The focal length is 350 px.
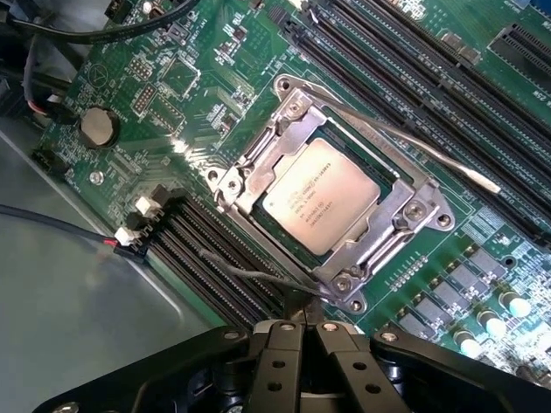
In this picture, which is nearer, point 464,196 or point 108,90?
point 464,196

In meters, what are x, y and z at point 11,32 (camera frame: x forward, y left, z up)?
(0.152, 0.117, 0.078)

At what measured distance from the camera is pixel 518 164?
14.0 cm

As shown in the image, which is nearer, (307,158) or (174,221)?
(307,158)

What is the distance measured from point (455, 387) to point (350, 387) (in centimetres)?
2.6

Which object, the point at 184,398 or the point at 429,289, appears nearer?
the point at 184,398

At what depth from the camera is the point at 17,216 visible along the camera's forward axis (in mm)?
156

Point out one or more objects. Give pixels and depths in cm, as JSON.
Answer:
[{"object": "cpu", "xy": [320, 197], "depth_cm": 15.5}, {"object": "green motherboard", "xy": [213, 92], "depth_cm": 17.0}, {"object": "coin battery", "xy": [97, 126], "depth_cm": 18.2}, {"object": "metal-framed socket", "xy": [405, 214], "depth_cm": 15.0}]

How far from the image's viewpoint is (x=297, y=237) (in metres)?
0.16

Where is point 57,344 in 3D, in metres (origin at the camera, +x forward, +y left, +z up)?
(0.176, 0.114, -0.072)

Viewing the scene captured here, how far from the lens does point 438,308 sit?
14.9 cm

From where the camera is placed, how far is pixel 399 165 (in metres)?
0.15

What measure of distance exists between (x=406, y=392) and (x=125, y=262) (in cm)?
14.7

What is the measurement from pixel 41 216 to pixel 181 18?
0.386 ft

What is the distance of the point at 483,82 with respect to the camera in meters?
0.14

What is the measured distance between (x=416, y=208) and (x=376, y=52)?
69mm

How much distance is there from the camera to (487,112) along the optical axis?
0.462ft

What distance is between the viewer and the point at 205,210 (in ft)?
0.58
